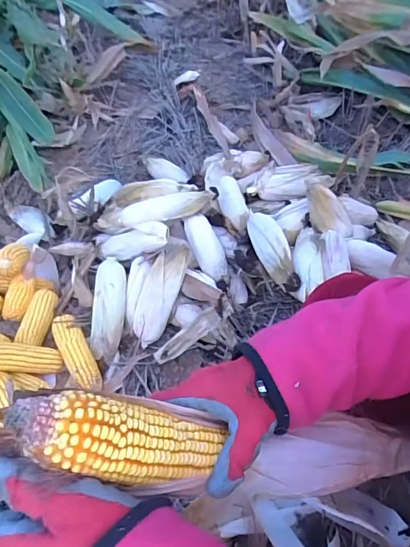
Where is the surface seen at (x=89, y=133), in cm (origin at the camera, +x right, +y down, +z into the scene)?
(-40.2, -48.9, 165.0)

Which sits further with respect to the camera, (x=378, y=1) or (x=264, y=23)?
(x=264, y=23)

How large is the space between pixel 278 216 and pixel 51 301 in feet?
1.874

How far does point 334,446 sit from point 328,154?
1.062 m

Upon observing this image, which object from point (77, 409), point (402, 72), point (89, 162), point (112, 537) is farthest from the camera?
point (89, 162)

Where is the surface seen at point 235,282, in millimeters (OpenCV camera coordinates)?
(75, 28, 968)

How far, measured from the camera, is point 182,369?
916mm

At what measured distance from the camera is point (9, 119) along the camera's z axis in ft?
5.347

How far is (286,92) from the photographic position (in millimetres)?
1530

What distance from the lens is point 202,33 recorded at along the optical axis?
217.8cm

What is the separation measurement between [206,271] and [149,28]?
1899mm

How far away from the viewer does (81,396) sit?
0.253 metres

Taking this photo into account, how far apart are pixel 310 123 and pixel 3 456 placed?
50.90 inches

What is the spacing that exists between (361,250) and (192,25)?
179.0 cm

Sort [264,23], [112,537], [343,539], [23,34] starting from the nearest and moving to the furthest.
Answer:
1. [112,537]
2. [343,539]
3. [264,23]
4. [23,34]

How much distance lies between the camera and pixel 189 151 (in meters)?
1.466

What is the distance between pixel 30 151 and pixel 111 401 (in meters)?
1.318

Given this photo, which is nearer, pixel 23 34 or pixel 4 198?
pixel 4 198

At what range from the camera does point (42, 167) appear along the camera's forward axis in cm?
140.7

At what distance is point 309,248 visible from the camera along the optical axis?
0.894m

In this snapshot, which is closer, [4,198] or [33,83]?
[4,198]

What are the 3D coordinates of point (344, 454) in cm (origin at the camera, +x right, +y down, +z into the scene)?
(13.1, 16.9, 36.0)

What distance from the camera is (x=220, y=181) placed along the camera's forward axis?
111.6 cm
